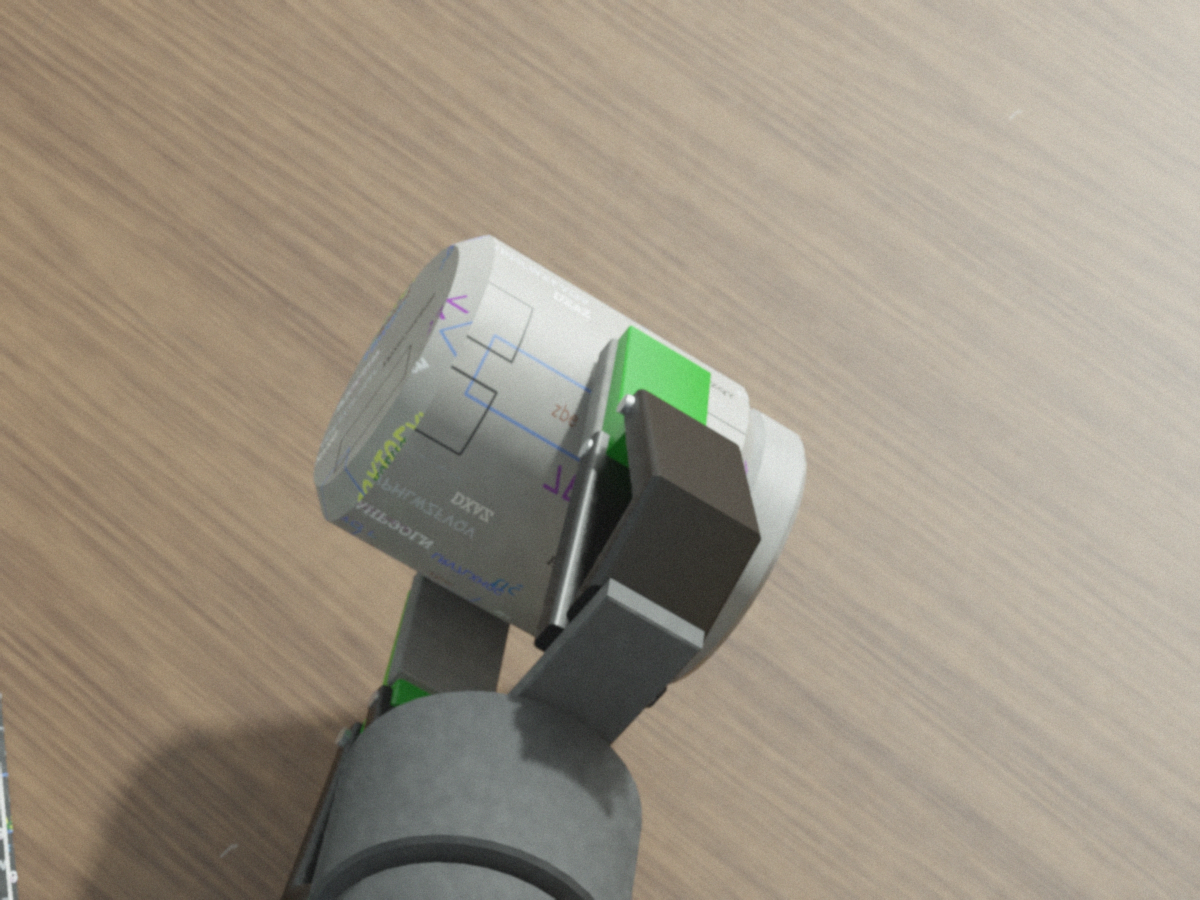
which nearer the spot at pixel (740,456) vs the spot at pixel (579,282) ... the spot at pixel (740,456)
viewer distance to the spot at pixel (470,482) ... 66 centimetres
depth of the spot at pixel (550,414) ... 66 centimetres
